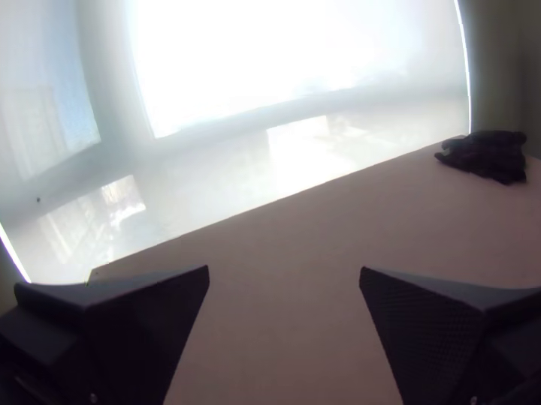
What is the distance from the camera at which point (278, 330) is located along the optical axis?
283mm

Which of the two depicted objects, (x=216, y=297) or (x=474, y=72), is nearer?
(x=216, y=297)

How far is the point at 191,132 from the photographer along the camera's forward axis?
0.593 meters

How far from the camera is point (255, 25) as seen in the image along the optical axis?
1.766 feet

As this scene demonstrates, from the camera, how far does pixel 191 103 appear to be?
566 mm

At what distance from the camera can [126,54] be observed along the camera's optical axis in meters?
0.466

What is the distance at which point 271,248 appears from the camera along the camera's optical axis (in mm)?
438

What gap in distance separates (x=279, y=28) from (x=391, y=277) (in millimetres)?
672

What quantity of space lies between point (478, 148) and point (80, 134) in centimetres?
102.7

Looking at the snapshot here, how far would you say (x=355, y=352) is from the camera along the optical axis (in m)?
0.230

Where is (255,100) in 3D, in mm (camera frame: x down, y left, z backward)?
(-257, 38, -614)

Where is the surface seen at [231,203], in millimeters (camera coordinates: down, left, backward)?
(3, 106, -693)

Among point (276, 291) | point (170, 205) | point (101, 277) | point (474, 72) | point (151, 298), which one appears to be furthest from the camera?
point (474, 72)

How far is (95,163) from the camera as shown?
529mm

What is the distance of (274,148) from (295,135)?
68 mm

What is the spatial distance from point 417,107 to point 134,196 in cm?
95.4

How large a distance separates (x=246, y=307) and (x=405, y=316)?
0.290 meters

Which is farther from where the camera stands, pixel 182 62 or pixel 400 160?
pixel 400 160

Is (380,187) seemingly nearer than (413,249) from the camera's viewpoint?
No

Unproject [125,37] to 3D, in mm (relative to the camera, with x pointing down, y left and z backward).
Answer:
(-390, 347, -447)

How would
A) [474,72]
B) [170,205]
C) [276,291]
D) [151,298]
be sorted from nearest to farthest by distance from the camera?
[151,298], [276,291], [170,205], [474,72]

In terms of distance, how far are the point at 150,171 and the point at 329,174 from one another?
1.651 ft

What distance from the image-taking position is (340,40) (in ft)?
2.017
